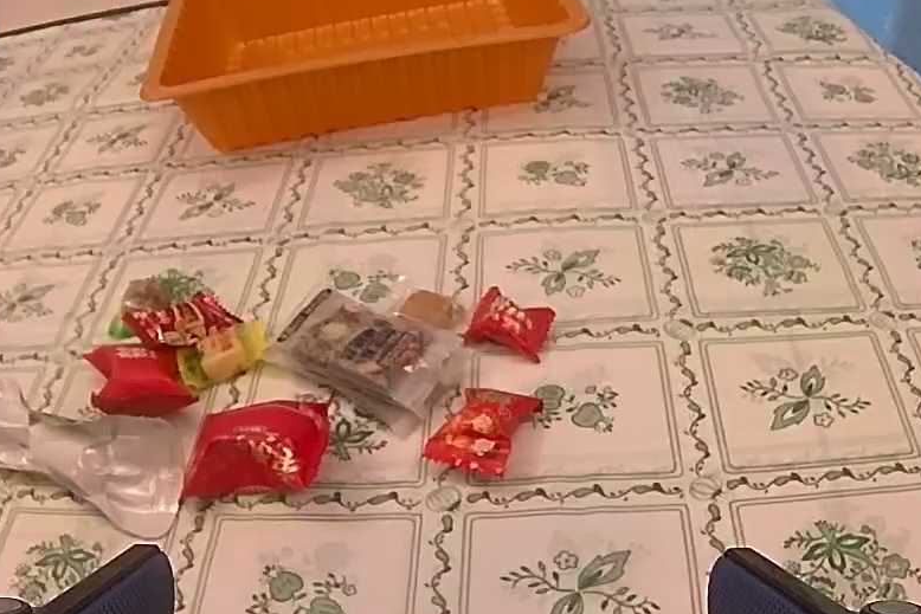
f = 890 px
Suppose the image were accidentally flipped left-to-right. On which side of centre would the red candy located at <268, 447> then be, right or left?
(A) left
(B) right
(B) right

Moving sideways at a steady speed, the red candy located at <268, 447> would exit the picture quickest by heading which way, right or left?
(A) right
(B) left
(B) left

